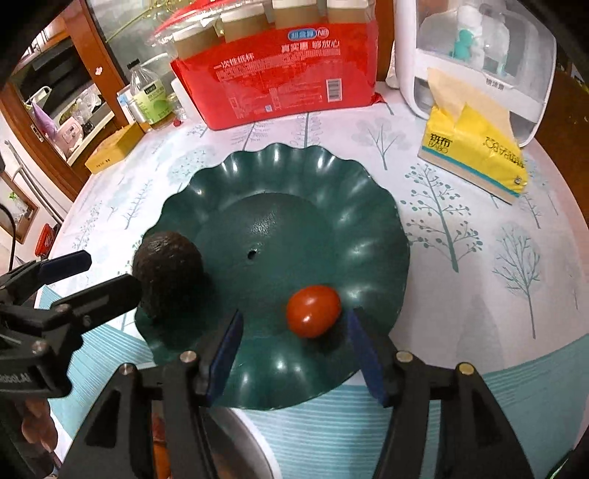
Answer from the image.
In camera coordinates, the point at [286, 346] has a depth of 0.148 metres.
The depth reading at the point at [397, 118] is 0.263 metres.
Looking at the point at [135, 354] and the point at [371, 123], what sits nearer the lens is the point at [135, 354].
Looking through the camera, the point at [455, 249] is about 0.162 metres away.
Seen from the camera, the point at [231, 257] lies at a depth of 0.189 metres.
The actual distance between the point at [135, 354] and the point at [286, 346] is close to 0.159 metres.
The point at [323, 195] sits 0.201 metres from the camera.
